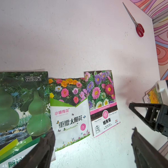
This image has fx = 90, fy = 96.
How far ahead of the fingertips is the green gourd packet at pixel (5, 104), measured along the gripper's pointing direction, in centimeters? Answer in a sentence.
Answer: The forward offset of the green gourd packet at pixel (5, 104) from the gripper's fingertips along the tool axis is 6.7 cm.
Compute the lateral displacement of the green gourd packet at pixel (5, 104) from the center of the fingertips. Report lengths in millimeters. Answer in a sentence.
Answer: The horizontal offset in the image from the tool tip to the green gourd packet at pixel (5, 104) is 151 mm to the left.
